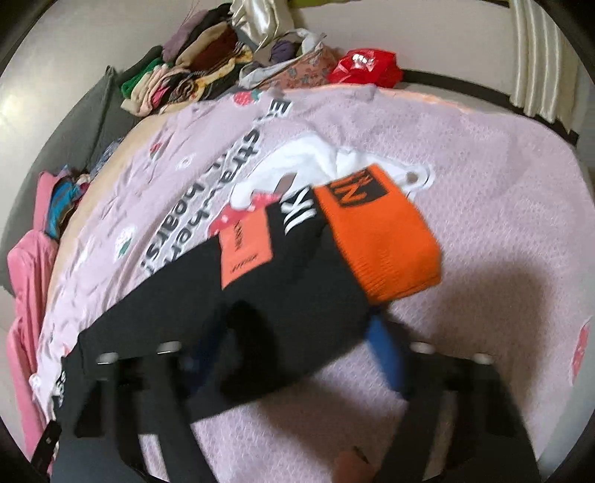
Query: Pixel (460, 85) — depth, in m? Answer in a sentence.
Result: The range from the camera to pixel (460, 85) is 0.74 m.
Query: What is the depth value of pixel (399, 123), in m? Answer in a sentence.
Result: From where the picture was taken, pixel (399, 123) is about 0.15 m away.
Query: 0.07 m: is pixel (349, 383) farther than that from the camera?
Result: yes
Query: Checking: how far is pixel (440, 126) from my camera right now, in m? Answer in a sentence.
Result: The range from the camera to pixel (440, 126) is 0.13 m.
Query: Could you work out the distance between pixel (309, 61) and pixel (440, 126), in m? Tell me briefly.
Result: Straight-line distance, pixel (309, 61) to pixel (440, 126): 1.19 m.
Query: Quick check: how far is pixel (222, 100) from pixel (460, 85), in m? Answer in a sentence.
Result: The vector from pixel (222, 100) to pixel (460, 85) has a length of 1.22 m.
